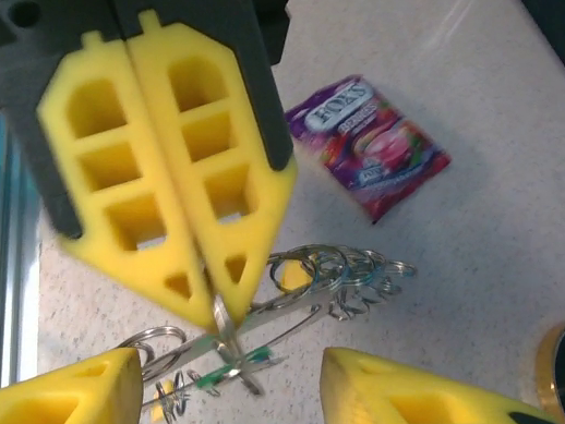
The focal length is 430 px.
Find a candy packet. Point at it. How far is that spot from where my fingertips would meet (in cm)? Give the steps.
Where the fingertips would meet: at (231, 369), depth ~ 9.3 cm
Candy packet: at (374, 152), depth ~ 46.0 cm
Ahead = object depth - fingertip depth = 46.0 - 9.3 = 36.7 cm
Right of the fingertips ~ 16.0 cm
Down from the fingertips ~ -9.9 cm
Straight-line distance = sqrt(ahead**2 + right**2 + down**2) = sqrt(36.7**2 + 16.0**2 + (-9.9)**2) = 41.2 cm
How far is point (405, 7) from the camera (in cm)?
62.6
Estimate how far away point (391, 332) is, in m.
0.40
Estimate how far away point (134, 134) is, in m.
0.08
